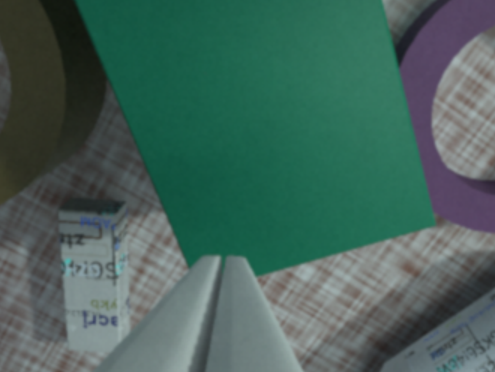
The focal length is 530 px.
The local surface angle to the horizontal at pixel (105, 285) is 0°.
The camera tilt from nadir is 19°.
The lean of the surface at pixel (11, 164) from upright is 90°.
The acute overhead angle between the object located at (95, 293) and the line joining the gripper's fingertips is 87°.
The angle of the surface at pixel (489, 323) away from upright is 17°.
